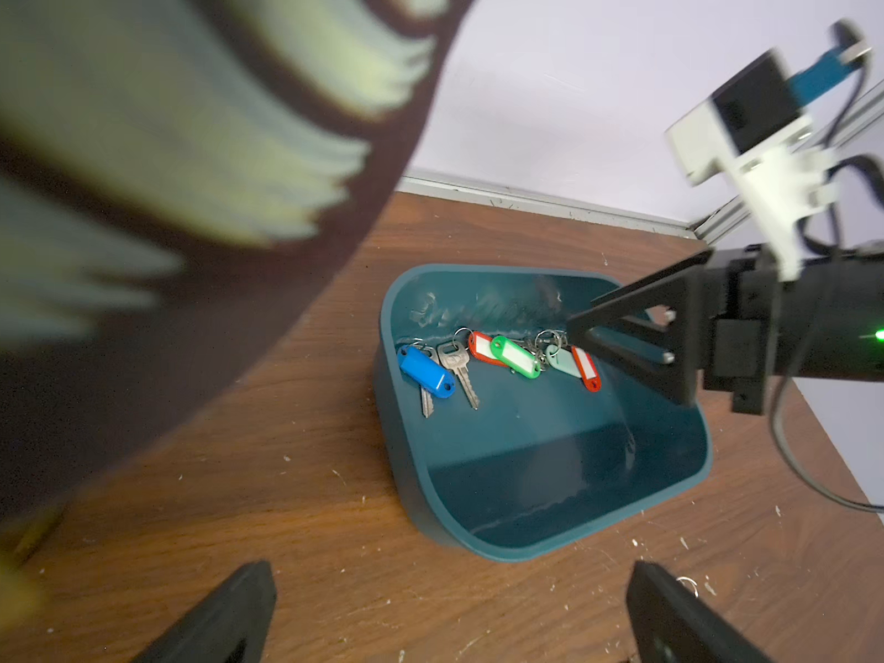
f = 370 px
With 5 inches more along my pointing direction, would I still be short of the green-tagged key seen at (506, 351)? Return a boolean.
=> true
Looking at the gripper, is the red-tagged key seen at (592, 371) off to its left or its right?
=> right
In the direction the gripper is pointing, how far off is the red-tagged key seen at (592, 371) (inches)?
=> 9.6 inches
Which way to the green-tagged key seen at (506, 351) from the tool tip, left or right?
=> right
